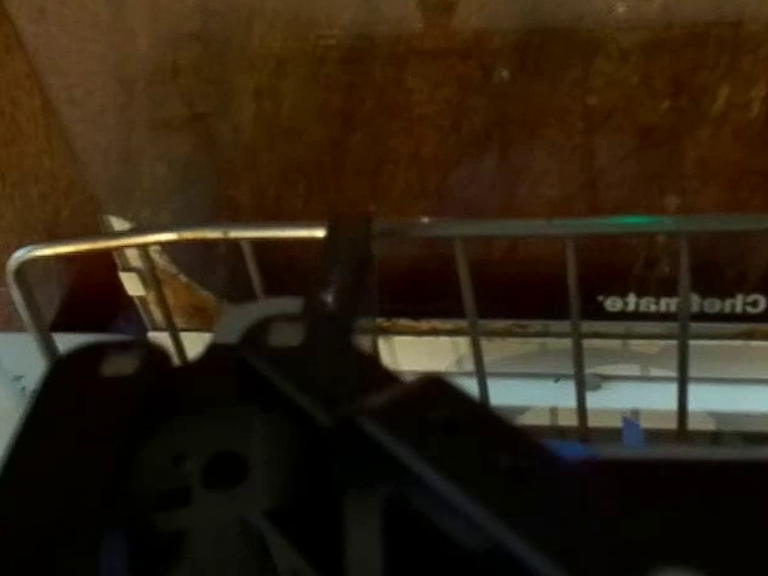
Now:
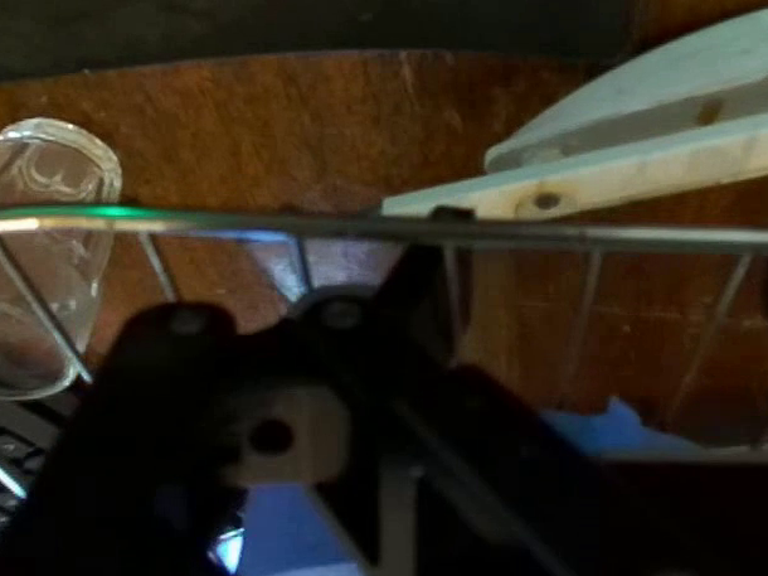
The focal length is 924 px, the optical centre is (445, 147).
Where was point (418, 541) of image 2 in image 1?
on the gripper
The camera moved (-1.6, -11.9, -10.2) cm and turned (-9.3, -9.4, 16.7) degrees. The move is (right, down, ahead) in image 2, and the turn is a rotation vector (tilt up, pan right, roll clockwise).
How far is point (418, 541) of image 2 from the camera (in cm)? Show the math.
Match in image 1: it moves with the camera, so can't triangulate
Depth ~ 10.2 cm
